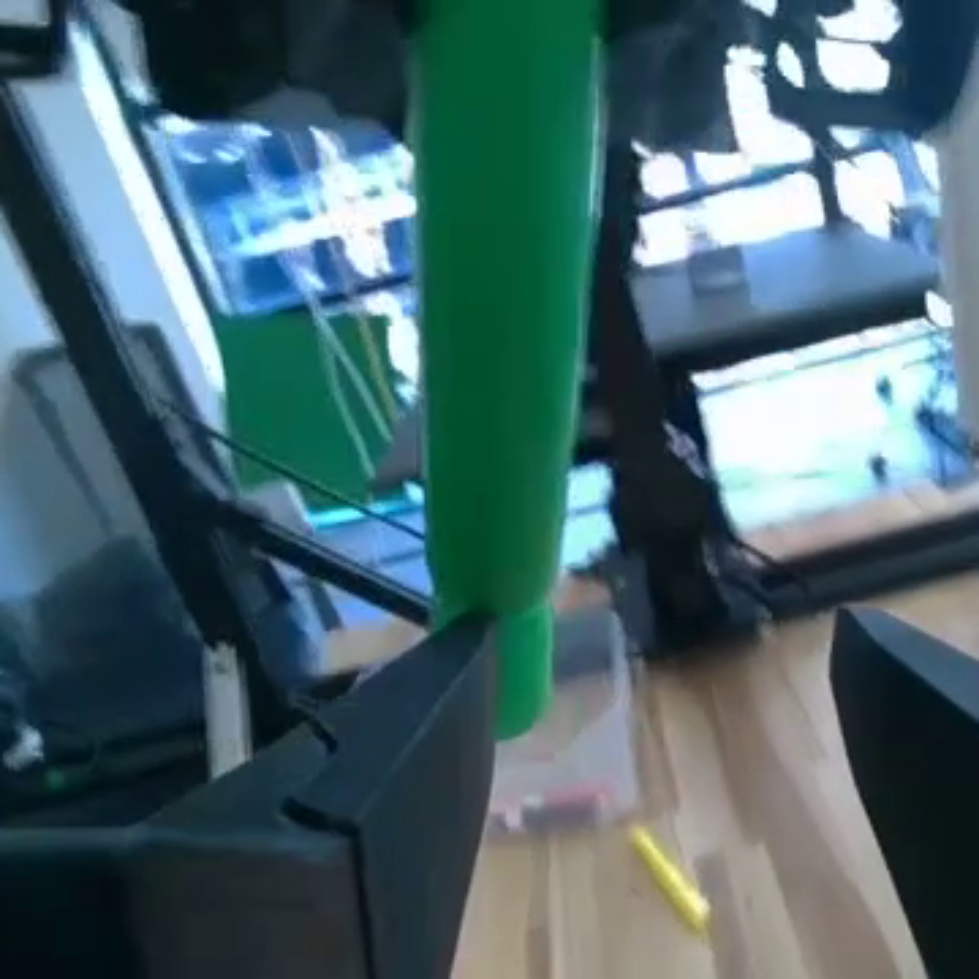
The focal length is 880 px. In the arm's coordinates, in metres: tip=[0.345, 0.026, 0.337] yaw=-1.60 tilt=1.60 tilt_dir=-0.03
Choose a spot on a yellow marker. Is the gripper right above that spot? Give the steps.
Yellow marker: at (675, 885)
Spot straight below the gripper: (679, 640)
Gap right in the image ≈ -0.055 m
Gap up in the image ≈ 0.303 m (measured in the arm's xy plane; from this camera angle, the point appears below the landing spot)
Image right, in the arm's axes = (cos(yaw), sin(yaw)) = (cos(-1.60), sin(-1.60)) = (-0.029, -1.000)
Image up, in the arm's axes = (-sin(yaw), cos(yaw)) = (1.000, -0.029)
Move = gap right × image right + gap up × image up = -0.055 × (-0.029, -1.000) + 0.303 × (1.000, -0.029) = (0.305, 0.046) m
Goal = tip + move = (0.345, 0.026) + (0.305, 0.046) = (0.650, 0.072) m
Distance to move = √(0.305² + 0.046²) = 0.308 m
Lined up (within 0.02 m)? 0.308 ≥ 0.02, so no
